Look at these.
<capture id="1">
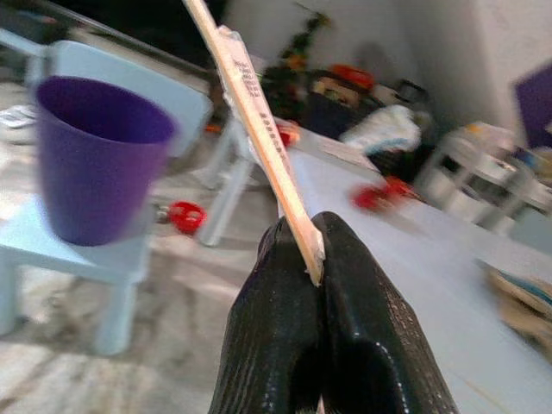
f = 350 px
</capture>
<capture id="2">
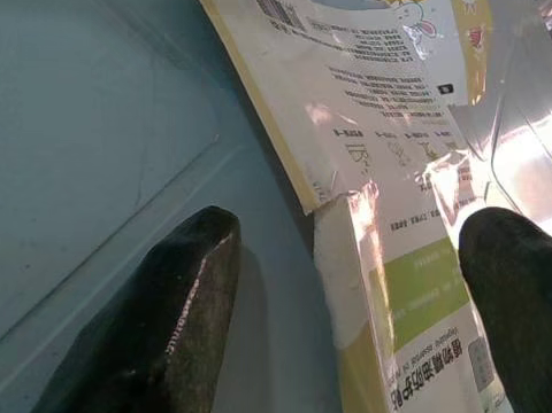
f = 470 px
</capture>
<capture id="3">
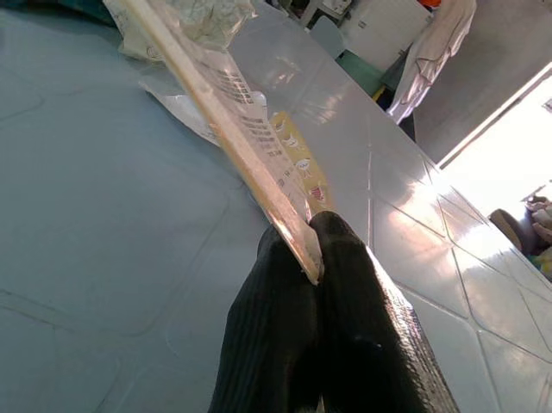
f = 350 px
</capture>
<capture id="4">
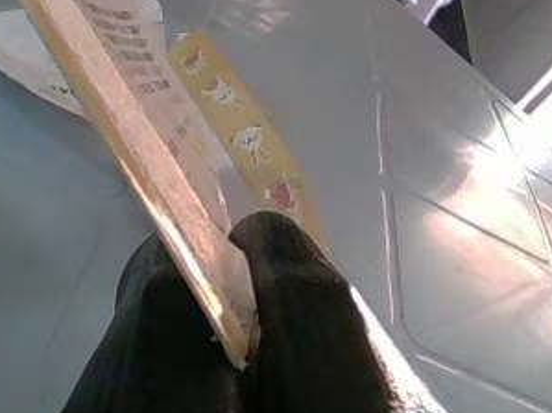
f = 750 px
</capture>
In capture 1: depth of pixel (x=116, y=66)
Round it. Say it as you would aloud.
Thirty-three inches.

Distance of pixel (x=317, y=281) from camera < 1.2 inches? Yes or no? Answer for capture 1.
No.

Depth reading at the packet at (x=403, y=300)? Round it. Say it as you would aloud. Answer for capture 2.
Four inches.

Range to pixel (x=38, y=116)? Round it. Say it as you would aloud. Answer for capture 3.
Six inches.

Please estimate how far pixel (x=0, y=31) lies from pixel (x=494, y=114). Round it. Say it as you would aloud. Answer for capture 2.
Ten inches.

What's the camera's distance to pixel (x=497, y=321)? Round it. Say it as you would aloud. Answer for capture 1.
Fourteen inches.

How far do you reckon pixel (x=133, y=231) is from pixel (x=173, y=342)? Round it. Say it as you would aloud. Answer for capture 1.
Thirteen inches.

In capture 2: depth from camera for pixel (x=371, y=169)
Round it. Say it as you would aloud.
Five inches.

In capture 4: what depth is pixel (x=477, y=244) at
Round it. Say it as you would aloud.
Fourteen inches.

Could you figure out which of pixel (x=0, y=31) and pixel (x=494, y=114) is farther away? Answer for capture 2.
Pixel (x=494, y=114).

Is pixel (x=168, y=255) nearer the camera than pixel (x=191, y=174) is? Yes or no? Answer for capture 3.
Yes.

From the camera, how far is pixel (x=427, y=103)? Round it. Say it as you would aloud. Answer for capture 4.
Nineteen inches.

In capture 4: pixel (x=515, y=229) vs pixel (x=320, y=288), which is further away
Pixel (x=515, y=229).

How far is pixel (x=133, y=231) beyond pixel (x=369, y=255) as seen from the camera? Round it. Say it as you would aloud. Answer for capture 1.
Thirty-one inches.

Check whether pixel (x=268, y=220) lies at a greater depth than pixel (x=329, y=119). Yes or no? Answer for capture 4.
No.

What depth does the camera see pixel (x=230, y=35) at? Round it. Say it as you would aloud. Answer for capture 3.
Ten inches.

